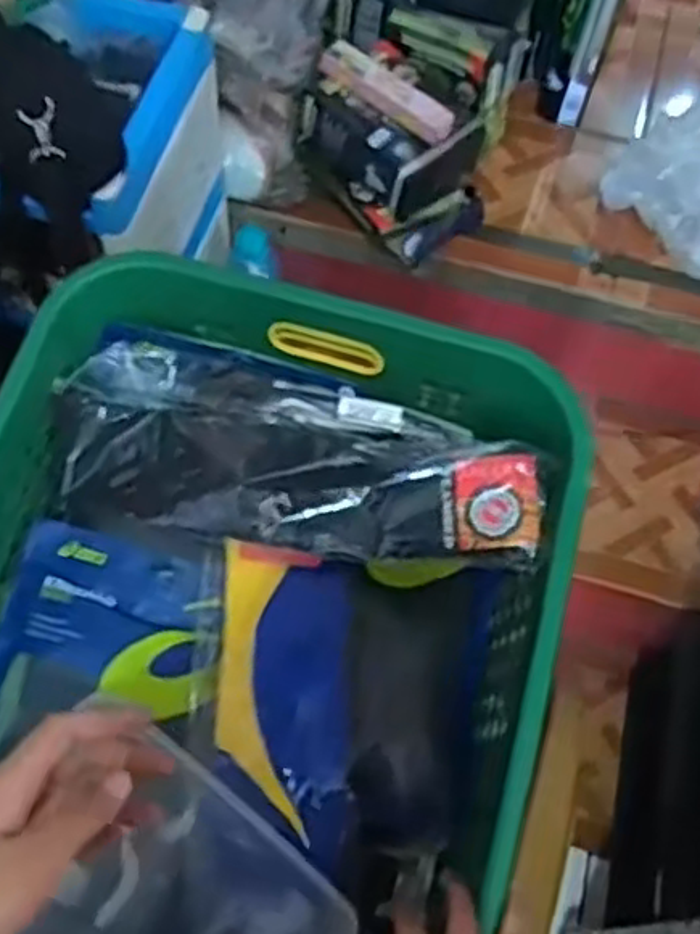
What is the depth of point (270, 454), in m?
0.69
